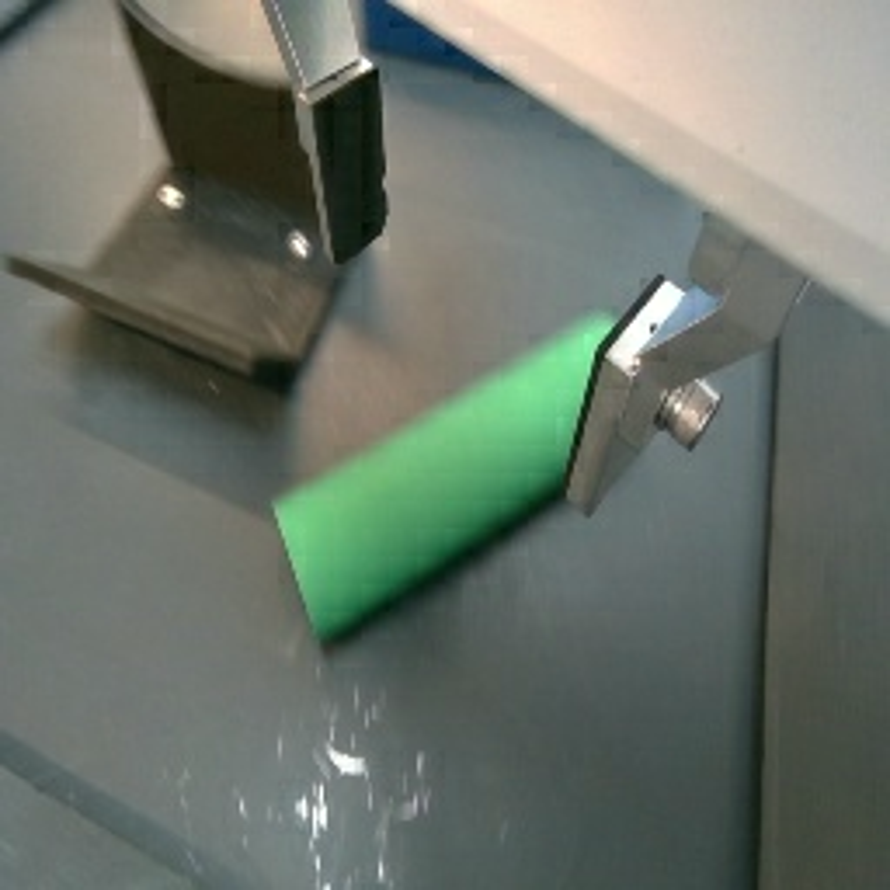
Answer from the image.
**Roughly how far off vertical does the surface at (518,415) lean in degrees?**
Around 87 deg

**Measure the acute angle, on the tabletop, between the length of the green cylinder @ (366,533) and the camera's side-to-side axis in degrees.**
Around 29 deg

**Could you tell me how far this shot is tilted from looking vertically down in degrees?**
Around 33 deg

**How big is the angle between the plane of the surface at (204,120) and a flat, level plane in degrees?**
Around 90 deg

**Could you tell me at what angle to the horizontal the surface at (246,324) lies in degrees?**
Around 1 deg

